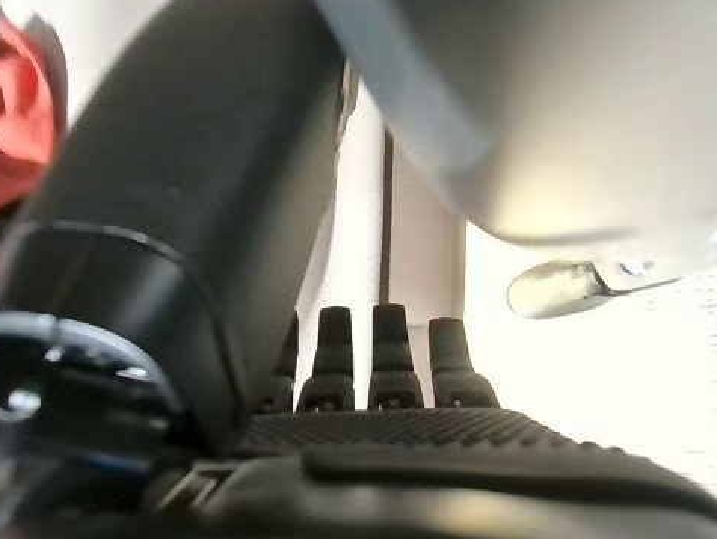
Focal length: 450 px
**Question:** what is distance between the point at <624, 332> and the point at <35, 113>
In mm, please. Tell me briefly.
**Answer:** Taking depth into account, the point at <624, 332> and the point at <35, 113> are 592 mm apart.

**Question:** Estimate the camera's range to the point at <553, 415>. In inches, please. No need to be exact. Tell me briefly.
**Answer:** The point at <553, 415> lies at roughly 22 in from the camera.

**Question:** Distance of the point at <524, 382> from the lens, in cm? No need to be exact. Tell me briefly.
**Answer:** Seen from the camera, the point at <524, 382> lies at a depth of 56 cm.

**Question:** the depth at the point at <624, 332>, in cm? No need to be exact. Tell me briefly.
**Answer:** The distance between the lens and the point at <624, 332> is 53 cm.

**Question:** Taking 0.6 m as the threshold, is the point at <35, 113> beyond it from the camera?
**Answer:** No

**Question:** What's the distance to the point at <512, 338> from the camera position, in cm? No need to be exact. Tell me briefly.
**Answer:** The z-distance from the camera to the point at <512, 338> is 57 cm.

